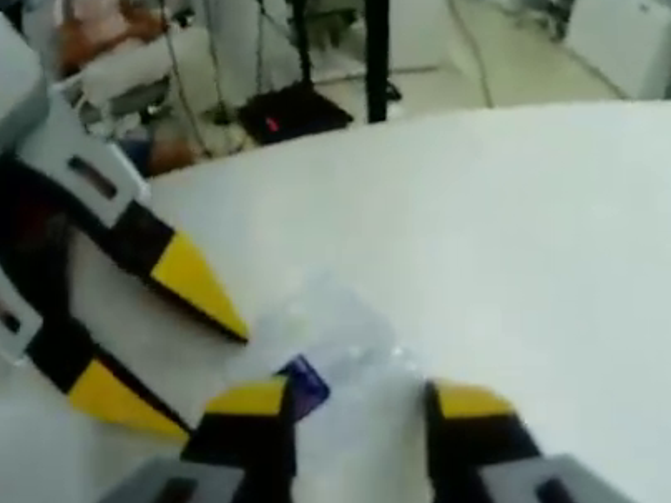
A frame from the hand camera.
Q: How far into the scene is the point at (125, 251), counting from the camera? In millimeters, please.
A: Around 115 mm.
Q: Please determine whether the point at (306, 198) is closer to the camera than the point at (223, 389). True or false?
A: False.
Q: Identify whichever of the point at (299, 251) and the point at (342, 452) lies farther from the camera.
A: The point at (299, 251).
